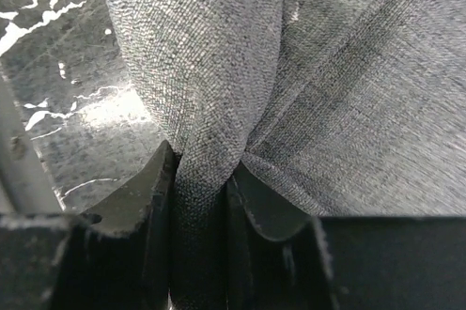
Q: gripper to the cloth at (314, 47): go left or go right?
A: Right
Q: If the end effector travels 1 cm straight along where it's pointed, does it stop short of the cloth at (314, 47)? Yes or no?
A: Yes
